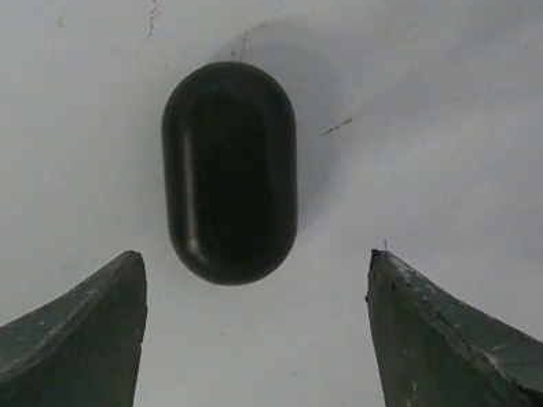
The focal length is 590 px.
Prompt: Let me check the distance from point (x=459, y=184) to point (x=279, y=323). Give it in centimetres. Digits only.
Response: 7.8

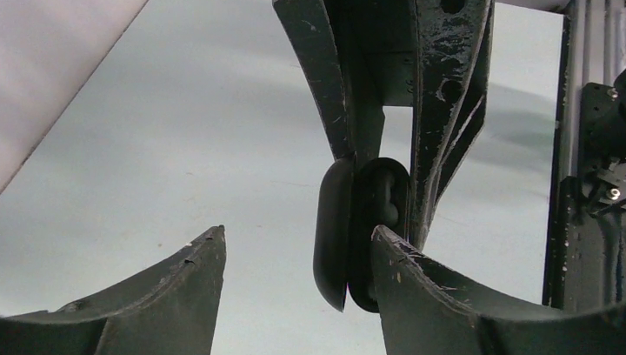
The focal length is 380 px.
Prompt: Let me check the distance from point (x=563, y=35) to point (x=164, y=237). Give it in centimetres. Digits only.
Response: 70.0

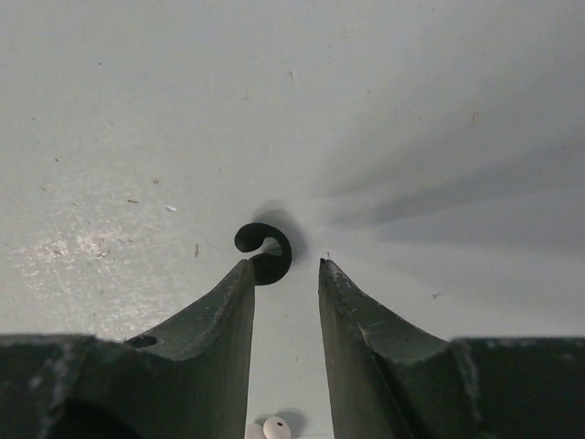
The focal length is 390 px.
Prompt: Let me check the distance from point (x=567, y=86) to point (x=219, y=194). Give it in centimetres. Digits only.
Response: 13.0

